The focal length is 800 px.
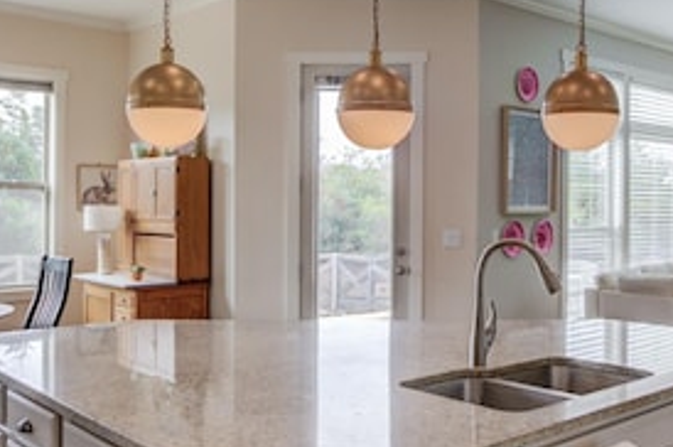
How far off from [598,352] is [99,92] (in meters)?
5.09

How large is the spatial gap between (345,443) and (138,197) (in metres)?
4.54

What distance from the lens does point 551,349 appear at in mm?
2802

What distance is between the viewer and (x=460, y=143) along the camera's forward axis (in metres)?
5.48

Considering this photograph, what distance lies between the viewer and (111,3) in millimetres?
6103

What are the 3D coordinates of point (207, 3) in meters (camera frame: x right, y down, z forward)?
(-0.93, -1.60, 5.79)

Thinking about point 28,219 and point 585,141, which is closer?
point 585,141

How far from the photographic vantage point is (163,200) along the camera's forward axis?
18.8 feet

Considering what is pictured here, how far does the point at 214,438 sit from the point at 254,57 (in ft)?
13.3

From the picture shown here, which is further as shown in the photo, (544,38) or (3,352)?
(544,38)

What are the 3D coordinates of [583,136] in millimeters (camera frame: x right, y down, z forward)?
(887, -315, 2863)

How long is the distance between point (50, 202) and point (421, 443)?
5374mm

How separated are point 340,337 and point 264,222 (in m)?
2.60

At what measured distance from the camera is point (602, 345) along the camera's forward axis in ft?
9.53

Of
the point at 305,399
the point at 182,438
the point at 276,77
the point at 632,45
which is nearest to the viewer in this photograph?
the point at 182,438

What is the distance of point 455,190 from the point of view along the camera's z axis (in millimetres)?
5497

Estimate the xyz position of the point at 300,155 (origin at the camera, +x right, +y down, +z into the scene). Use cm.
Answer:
(-24, -47, 550)

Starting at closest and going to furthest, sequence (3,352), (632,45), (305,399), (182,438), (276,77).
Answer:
(182,438), (305,399), (3,352), (276,77), (632,45)

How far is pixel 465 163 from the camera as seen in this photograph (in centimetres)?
548

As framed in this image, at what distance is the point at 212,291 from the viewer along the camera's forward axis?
5.75 meters

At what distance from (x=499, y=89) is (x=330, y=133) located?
1239mm

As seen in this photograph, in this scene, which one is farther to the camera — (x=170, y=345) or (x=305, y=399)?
(x=170, y=345)

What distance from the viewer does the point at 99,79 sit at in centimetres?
667
